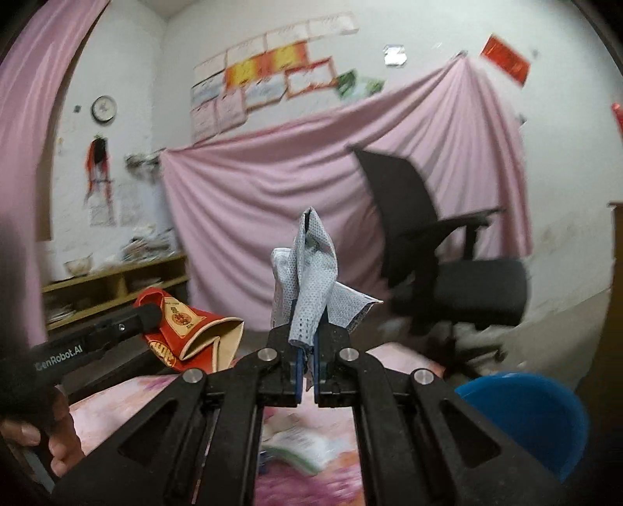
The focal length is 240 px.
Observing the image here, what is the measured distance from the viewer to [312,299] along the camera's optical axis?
100 mm

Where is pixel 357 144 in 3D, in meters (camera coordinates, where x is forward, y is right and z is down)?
(0.991, 0.224, -0.468)

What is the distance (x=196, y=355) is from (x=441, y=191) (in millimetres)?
1084

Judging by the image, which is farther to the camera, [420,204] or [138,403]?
[420,204]

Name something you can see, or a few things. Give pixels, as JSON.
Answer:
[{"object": "blue bin", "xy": [534, 413]}, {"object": "grey face mask", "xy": [312, 288]}]

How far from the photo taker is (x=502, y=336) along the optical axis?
0.910 meters

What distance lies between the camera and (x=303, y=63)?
1.037 metres

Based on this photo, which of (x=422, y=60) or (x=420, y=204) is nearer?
(x=420, y=204)

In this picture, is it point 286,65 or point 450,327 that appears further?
point 286,65

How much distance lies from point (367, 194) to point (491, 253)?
0.666m

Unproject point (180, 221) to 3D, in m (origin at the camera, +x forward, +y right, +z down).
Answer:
(1.211, -0.715, -0.151)

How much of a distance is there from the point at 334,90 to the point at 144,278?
137.5 centimetres

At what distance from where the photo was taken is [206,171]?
1.182 metres

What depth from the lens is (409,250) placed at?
2.216 ft

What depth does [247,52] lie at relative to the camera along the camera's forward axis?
1.112 meters

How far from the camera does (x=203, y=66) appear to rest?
1.204 metres

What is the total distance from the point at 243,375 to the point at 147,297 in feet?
0.434

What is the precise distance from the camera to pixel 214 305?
1.213m
